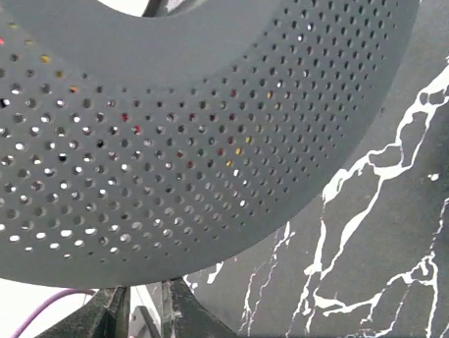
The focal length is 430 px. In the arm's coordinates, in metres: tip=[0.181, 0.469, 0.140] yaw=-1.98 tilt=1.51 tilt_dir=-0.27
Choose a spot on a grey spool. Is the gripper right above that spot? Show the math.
Grey spool: pixel (76, 143)
Going straight down, the gripper lands at: (143, 279)
Offset right in the picture ≈ 0.057 m (measured parallel to the ground, though from here the point appears left of the landing spot)
Offset up in the picture ≈ 0.001 m
Picture right, in the arm's axes = (cos(yaw), sin(yaw)) = (cos(-1.98), sin(-1.98)) = (-0.398, -0.917)
Picture up, in the arm's axes = (-sin(yaw), cos(yaw)) = (0.917, -0.398)
Move = offset right × picture right + offset up × picture up = 0.057 × (-0.398, -0.917) + 0.001 × (0.917, -0.398) = (-0.022, -0.053) m
Goal = tip + move = (0.181, 0.469) + (-0.022, -0.053) = (0.159, 0.416) m
Length of the move = √((-0.022)² + (-0.053)²) = 0.057 m
Lined up (within 0.02 m)? 0.057 ≥ 0.02, so no
